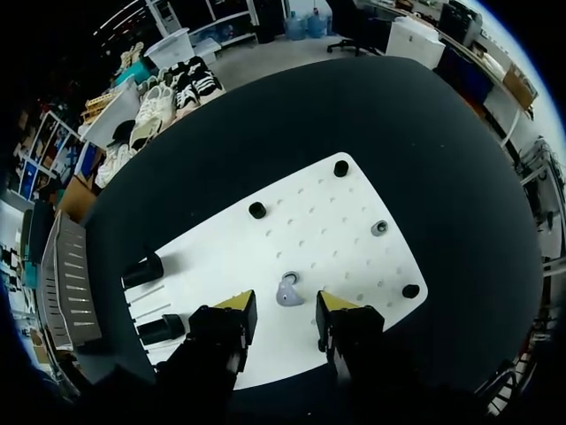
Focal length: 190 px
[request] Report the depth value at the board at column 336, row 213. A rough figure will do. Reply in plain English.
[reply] The z-distance from the camera to the board at column 336, row 213 is 15 centimetres.
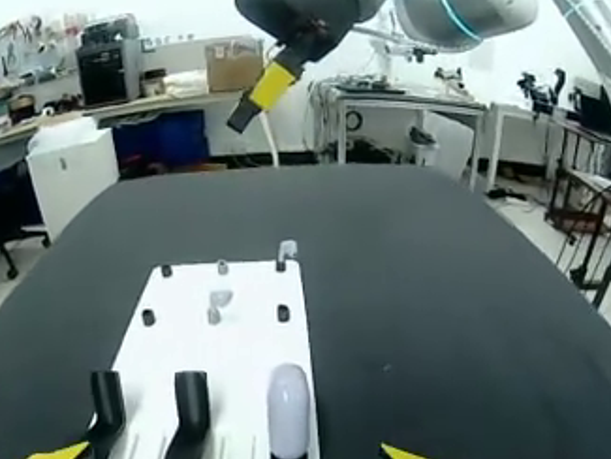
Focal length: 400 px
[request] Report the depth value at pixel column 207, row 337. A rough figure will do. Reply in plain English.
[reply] The z-distance from the camera to pixel column 207, row 337 is 31 centimetres.
